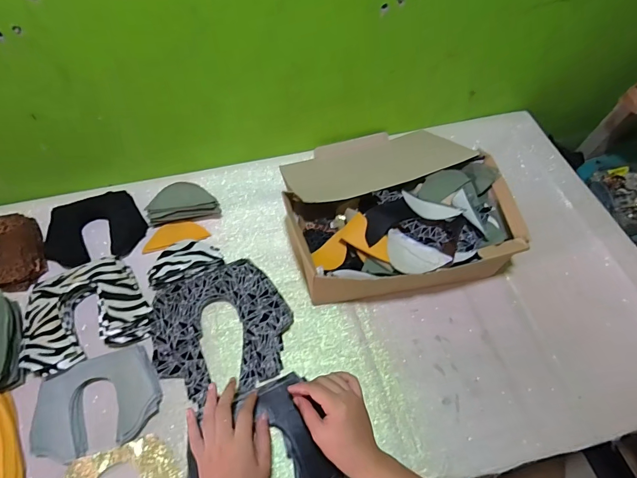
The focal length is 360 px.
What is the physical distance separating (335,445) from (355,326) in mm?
195

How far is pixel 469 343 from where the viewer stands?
1.847ft

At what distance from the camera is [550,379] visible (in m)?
0.54

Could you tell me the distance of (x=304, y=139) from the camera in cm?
69.0

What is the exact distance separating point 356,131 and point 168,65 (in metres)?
0.35

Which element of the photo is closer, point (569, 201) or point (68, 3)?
point (68, 3)

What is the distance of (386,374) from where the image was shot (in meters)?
0.53

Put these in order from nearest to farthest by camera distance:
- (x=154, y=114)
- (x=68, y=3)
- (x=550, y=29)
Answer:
(x=68, y=3) → (x=154, y=114) → (x=550, y=29)

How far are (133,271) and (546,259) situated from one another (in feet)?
2.30

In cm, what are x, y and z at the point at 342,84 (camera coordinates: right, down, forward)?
(3.9, -26.2, 61.0)

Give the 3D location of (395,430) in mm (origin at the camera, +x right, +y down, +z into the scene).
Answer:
(104, 263, 496)

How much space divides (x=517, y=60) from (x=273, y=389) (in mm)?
734

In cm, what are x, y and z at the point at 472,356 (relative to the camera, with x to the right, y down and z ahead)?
(23.2, 17.7, 55.3)

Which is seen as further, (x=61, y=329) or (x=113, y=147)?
(x=113, y=147)

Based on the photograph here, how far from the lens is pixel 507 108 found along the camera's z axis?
0.81 m

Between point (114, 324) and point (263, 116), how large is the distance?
40.5 centimetres

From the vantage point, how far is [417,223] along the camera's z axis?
1.882 ft

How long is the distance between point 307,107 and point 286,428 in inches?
19.89

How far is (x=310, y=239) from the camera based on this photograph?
1.972 feet

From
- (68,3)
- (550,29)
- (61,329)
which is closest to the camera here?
(68,3)

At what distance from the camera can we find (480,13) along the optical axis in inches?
23.49

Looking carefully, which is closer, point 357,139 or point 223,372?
point 223,372

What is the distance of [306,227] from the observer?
613 mm
